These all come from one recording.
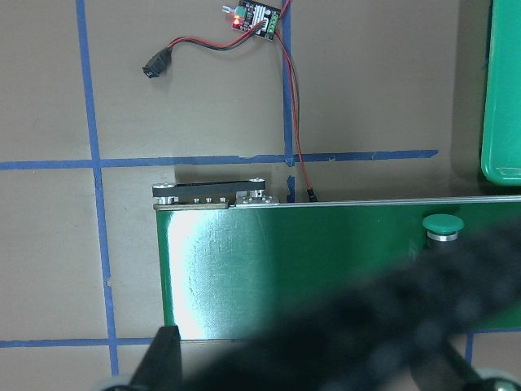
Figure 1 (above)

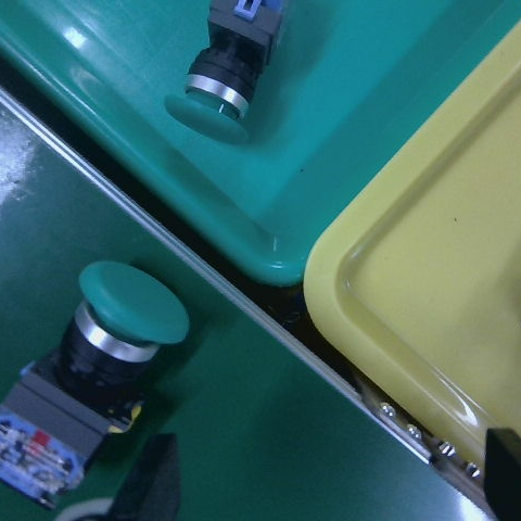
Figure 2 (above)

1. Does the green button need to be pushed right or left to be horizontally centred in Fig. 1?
left
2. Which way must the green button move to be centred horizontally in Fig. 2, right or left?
right
